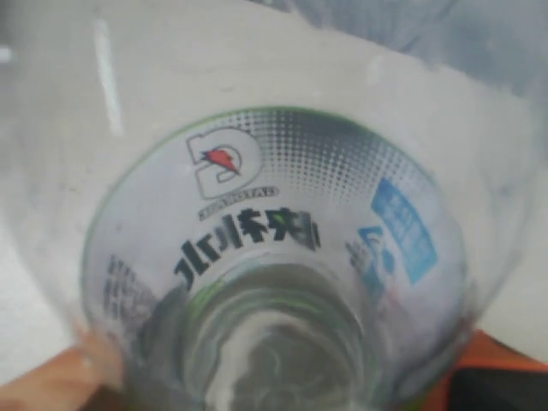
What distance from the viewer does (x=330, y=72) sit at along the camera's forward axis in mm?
305

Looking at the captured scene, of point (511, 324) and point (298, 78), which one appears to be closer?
point (511, 324)

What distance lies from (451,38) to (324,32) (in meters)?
0.094

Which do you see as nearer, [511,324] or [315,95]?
[511,324]

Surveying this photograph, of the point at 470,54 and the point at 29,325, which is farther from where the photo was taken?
the point at 470,54

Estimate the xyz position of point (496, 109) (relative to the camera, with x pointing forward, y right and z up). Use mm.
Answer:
(291, 153, 55)

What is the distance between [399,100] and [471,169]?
0.217 ft

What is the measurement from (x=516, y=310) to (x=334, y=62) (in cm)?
19.6

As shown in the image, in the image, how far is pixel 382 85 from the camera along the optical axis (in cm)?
30.0

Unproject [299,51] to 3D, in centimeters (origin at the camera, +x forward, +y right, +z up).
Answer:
(31.3, 1.9, 10.2)

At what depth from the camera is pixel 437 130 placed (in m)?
0.282

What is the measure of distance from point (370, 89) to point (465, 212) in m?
0.105

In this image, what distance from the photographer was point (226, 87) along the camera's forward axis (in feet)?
0.991

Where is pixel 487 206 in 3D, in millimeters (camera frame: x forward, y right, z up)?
(261, 132, -11)

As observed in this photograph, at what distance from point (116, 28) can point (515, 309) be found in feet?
1.044

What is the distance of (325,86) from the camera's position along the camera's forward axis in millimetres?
301

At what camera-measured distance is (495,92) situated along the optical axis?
0.973ft

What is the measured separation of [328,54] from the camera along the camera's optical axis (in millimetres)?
311

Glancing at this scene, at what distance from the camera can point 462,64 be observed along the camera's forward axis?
306 mm

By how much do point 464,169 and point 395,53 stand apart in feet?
0.333

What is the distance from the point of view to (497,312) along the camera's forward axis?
8.09 inches
